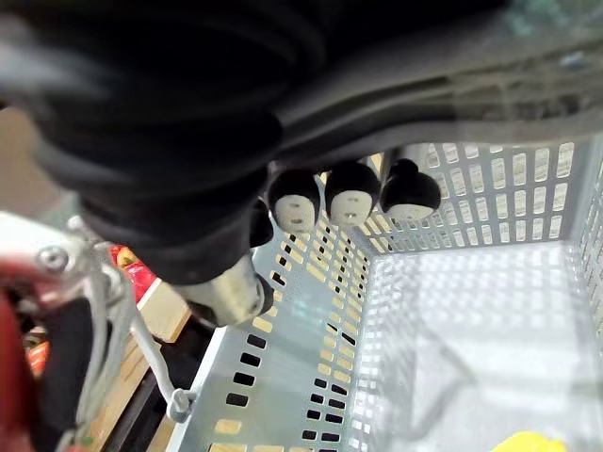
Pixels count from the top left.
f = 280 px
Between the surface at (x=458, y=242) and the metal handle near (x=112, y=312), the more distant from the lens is the surface at (x=458, y=242).
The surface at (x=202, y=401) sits 17cm from the camera.
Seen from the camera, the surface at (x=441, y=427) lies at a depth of 26cm.
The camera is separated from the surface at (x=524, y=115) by 7cm.
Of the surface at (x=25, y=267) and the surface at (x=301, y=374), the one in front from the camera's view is the surface at (x=25, y=267).
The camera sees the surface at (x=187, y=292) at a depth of 8cm.
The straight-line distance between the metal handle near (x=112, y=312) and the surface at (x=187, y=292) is 5cm.
